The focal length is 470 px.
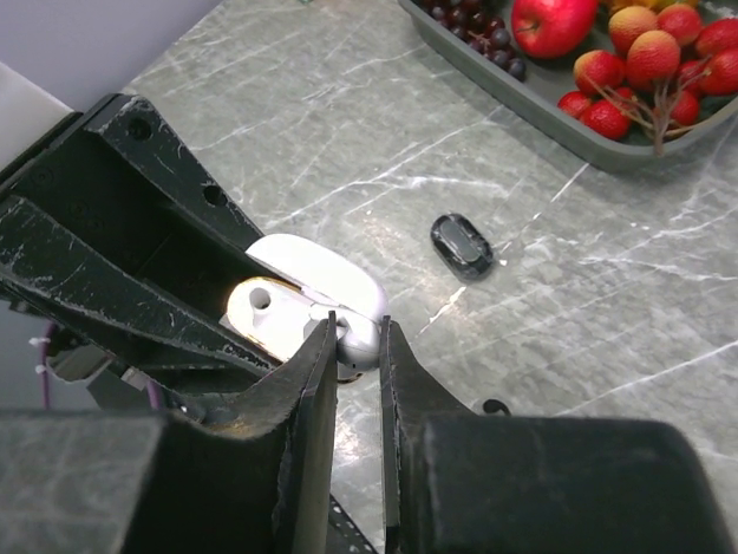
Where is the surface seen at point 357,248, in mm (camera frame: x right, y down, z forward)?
(-12, -28, 466)

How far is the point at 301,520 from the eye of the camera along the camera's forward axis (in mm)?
74

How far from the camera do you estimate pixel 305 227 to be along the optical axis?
1.596 feet

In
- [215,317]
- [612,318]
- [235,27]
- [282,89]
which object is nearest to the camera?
[215,317]

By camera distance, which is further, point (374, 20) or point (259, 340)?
point (374, 20)

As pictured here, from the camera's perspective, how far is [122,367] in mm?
197

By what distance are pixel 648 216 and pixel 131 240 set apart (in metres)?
0.422

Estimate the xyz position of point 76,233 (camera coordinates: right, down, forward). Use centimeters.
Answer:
(-10.1, -1.5, 16.0)

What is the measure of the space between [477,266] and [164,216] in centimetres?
29.2

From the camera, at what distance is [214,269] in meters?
0.204

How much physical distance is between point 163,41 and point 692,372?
0.729 metres

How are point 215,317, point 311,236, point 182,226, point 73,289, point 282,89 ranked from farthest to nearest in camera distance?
point 282,89, point 311,236, point 215,317, point 182,226, point 73,289

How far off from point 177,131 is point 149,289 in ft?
1.553

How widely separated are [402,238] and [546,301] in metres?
0.147

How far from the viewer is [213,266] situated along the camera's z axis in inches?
7.93

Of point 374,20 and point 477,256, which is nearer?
point 477,256

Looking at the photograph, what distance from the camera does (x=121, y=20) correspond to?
58.3cm

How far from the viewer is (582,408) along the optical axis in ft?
1.249

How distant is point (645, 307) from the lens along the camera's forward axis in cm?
39.3

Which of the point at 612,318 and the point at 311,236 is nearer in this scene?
the point at 612,318

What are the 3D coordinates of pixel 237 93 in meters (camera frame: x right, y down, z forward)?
(-0.159, -0.222, 0.562)

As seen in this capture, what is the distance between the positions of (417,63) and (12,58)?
18.37 inches

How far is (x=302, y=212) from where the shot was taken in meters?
0.493
